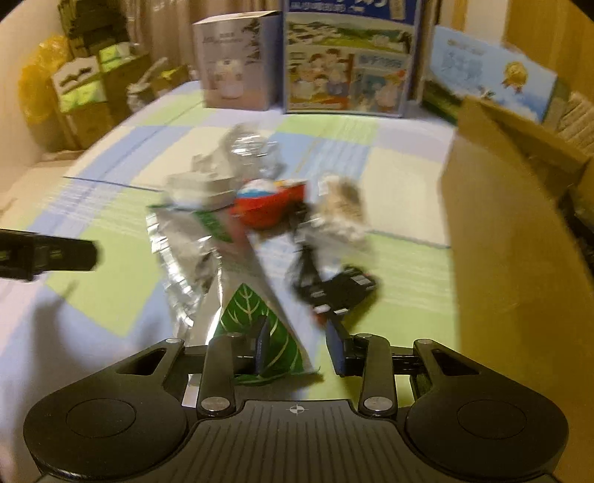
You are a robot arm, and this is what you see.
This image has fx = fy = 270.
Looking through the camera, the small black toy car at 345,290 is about 19.6cm away.
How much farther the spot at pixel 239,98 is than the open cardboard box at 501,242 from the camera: 29.9cm.
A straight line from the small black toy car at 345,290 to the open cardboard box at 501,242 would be 11.5cm long.
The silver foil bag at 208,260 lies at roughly 17.6cm from the camera.
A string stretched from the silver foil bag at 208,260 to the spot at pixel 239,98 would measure 39.7cm.
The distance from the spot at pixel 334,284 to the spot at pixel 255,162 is 14.9cm.
